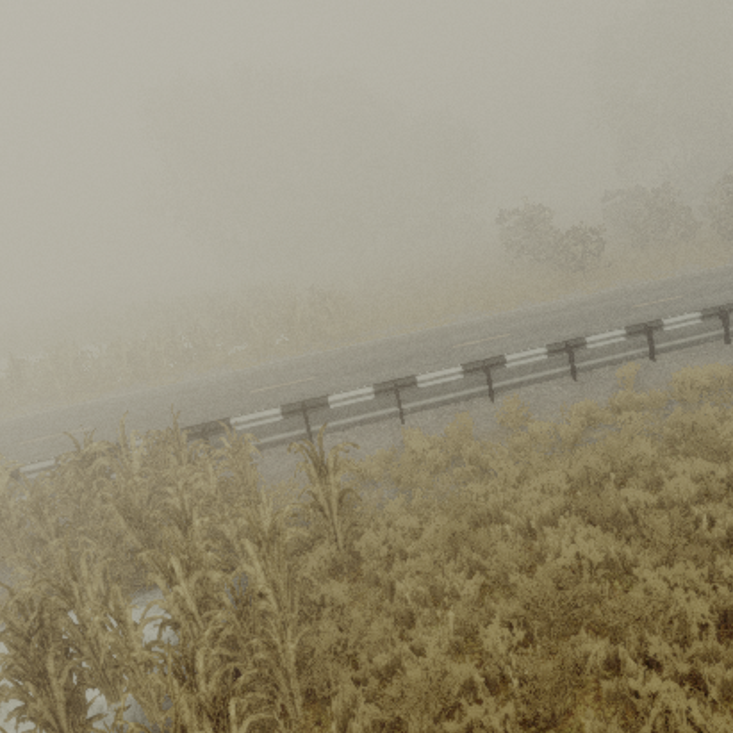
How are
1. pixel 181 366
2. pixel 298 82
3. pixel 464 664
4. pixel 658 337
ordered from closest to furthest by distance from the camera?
pixel 464 664, pixel 658 337, pixel 181 366, pixel 298 82

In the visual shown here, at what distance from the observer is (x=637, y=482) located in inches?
326

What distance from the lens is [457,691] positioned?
17.5 feet

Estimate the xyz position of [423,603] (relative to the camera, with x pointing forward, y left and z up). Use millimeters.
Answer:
(7151, -720, -2798)

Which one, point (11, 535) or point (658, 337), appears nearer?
point (11, 535)

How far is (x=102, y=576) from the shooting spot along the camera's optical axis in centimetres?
883

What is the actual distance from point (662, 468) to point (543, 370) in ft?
16.3

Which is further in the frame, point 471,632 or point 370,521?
point 370,521

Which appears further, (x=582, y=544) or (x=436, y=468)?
(x=436, y=468)

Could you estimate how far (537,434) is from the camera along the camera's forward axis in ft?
33.4

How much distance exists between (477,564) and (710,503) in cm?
318

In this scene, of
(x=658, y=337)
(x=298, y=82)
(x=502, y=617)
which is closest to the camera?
(x=502, y=617)

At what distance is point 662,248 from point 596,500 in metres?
24.1

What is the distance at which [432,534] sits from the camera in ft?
26.7

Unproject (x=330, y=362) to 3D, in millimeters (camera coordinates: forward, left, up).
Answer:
(17832, 1028, 190)
